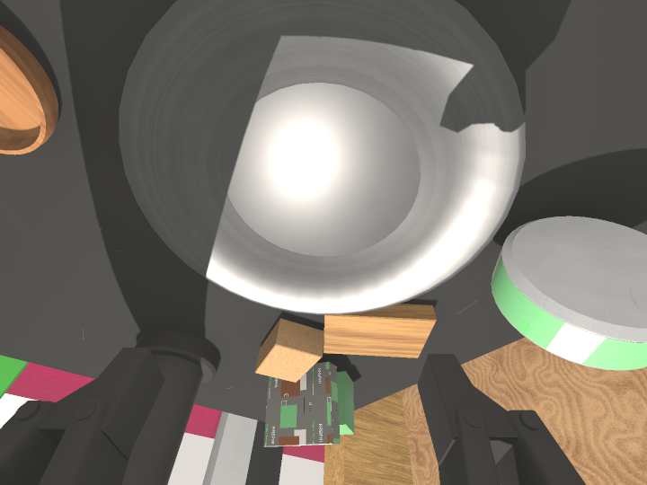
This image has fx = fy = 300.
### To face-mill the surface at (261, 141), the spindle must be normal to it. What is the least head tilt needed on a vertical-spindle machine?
approximately 0°

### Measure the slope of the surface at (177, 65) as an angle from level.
approximately 30°

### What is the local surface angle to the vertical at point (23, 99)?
approximately 90°

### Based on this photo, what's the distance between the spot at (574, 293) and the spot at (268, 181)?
approximately 17 cm

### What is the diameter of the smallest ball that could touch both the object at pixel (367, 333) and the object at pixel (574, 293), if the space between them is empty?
approximately 7 cm

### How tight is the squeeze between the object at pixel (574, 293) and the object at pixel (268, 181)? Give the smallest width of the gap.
approximately 1 cm

